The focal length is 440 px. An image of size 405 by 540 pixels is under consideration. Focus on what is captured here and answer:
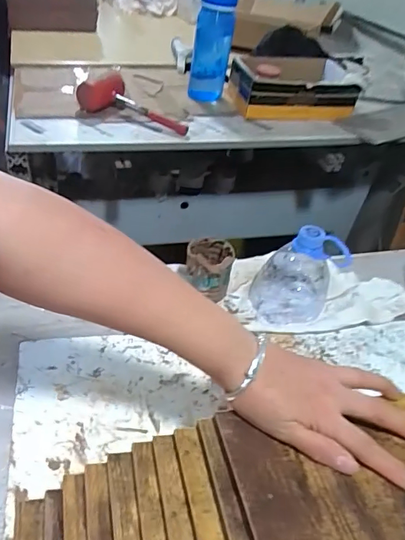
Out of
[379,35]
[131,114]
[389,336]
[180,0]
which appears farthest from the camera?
[180,0]

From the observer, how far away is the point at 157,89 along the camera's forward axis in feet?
4.913

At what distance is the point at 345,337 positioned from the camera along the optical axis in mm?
630

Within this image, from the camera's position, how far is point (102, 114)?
1237 millimetres

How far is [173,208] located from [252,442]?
4.661 feet

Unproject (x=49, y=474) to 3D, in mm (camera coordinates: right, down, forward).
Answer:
(-152, 203, 404)

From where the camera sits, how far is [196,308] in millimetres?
317

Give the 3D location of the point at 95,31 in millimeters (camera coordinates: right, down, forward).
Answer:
(-488, -1040, 1978)

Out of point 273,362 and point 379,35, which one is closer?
point 273,362

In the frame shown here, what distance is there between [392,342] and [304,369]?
1.055 feet

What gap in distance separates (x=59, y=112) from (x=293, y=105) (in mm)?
660

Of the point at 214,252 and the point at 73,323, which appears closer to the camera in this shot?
the point at 73,323

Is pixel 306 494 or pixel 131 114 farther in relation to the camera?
pixel 131 114

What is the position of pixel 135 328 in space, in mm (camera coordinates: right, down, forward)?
(-49, 42, 305)

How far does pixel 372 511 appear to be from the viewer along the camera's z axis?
315 mm

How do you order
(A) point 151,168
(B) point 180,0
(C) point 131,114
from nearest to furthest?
(C) point 131,114 → (A) point 151,168 → (B) point 180,0

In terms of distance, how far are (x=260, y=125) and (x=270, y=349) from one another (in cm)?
104.8

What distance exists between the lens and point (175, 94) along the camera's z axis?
146.1cm

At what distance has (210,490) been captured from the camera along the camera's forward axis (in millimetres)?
323

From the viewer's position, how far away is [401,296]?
27.41 inches

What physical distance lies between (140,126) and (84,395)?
0.908 metres

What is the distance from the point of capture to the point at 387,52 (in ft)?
6.304

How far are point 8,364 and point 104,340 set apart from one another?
4.80 inches
